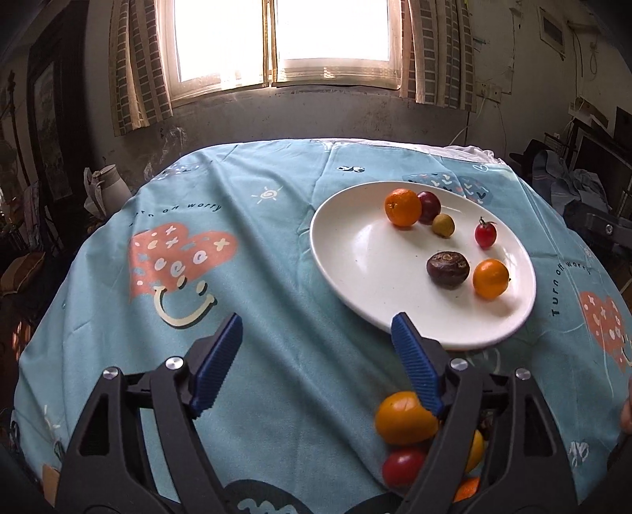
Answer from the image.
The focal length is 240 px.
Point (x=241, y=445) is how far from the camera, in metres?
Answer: approx. 0.12 m
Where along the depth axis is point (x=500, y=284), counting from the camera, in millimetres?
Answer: approx. 173 mm
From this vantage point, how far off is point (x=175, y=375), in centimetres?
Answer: approx. 6 cm
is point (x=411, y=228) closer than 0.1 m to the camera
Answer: no
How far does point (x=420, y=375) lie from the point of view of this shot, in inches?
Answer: approx. 3 in
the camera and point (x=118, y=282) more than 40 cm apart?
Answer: no
